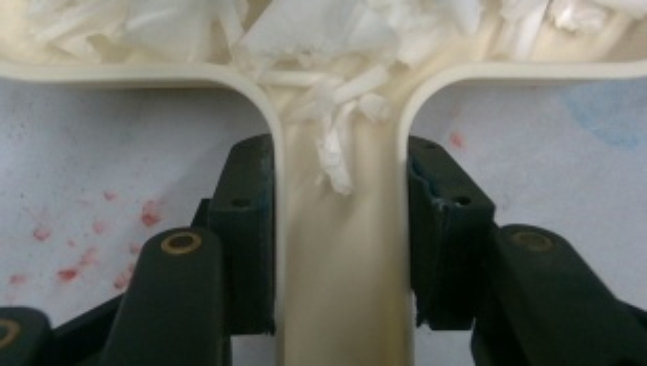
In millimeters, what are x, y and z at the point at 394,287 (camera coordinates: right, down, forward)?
(14, 21, 90)

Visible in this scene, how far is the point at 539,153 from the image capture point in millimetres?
117

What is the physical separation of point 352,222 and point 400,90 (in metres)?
0.029

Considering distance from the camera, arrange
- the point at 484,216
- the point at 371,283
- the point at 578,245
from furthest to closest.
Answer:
the point at 578,245 > the point at 371,283 > the point at 484,216

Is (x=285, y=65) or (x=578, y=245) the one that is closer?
(x=285, y=65)

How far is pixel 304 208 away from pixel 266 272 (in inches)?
0.93

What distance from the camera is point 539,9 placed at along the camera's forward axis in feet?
0.330

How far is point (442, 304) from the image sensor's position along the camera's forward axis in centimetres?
7.8

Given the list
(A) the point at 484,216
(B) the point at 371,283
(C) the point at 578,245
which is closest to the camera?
(A) the point at 484,216

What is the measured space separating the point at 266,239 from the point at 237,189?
0.010 metres

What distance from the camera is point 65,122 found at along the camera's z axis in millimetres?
106

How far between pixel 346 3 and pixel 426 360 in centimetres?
8.9

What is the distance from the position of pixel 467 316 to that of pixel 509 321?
1.6 cm

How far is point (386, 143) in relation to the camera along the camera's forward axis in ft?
0.306

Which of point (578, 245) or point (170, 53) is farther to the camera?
point (578, 245)

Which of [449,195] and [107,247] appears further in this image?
[107,247]

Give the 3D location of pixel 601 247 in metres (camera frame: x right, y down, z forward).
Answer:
(0.073, 0.017, 0.120)

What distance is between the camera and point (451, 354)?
11.8cm

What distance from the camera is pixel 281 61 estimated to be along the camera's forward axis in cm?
9.5

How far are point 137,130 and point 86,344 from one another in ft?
0.197

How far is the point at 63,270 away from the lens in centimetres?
10.8

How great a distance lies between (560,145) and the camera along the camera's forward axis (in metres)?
0.117

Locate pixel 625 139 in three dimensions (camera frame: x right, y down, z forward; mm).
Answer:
(77, -11, 119)
